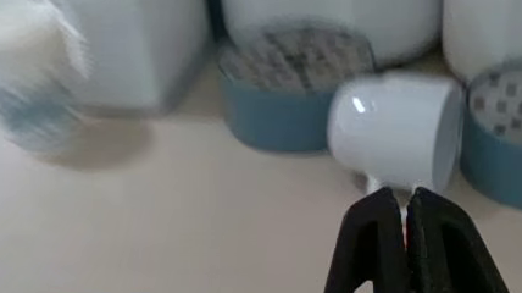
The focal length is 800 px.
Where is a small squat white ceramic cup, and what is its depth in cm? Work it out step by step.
Pixel: (398, 112)
Edges: (327, 133), (461, 133)
Apparent size = 461 - 327 = 134 px
Physical size ≈ 8.8 cm
Distance from the camera = focal length * physical size / apparent size = 800 * 8.8 / 134 = 52.5 cm
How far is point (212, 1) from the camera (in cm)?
72.1
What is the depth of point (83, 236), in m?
0.529
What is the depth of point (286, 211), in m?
0.536
